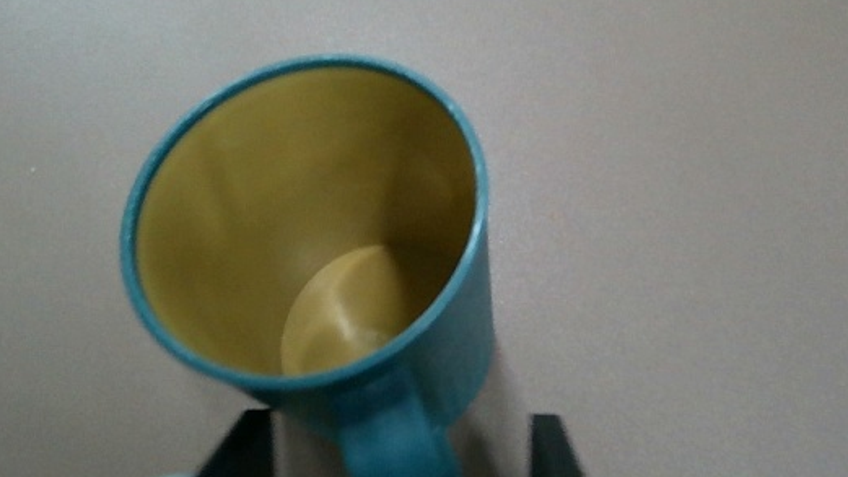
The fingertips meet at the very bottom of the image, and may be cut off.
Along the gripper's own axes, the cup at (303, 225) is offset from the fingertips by 1.3in to the left, 2.3in up and 1.7in forward.
